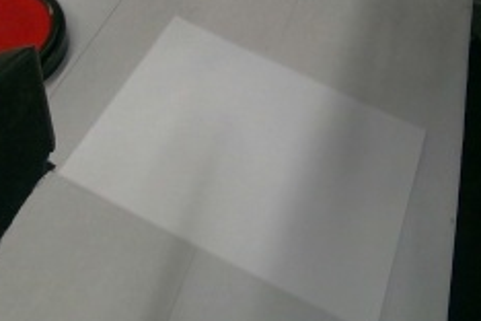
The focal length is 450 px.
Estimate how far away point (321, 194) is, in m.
0.20
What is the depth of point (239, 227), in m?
0.19
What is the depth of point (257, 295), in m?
0.18
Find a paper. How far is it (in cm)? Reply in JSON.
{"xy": [241, 155], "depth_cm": 20.9}
